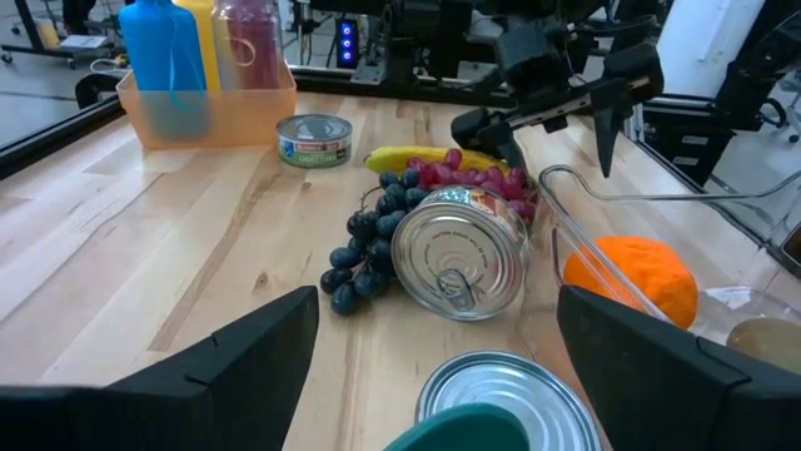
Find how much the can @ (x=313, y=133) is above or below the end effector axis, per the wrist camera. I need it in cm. 0.3cm up in the tool frame.
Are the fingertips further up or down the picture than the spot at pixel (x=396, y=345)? The fingertips are further up in the picture.
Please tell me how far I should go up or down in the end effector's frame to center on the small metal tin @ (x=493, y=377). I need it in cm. It's 8.3cm down in the gripper's frame.
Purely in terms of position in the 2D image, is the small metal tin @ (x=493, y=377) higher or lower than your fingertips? The small metal tin @ (x=493, y=377) is lower in the 2D image.
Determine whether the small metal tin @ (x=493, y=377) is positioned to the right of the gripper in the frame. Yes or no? yes
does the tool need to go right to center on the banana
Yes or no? no
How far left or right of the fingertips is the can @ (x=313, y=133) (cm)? About 11.3cm to the left, I think.
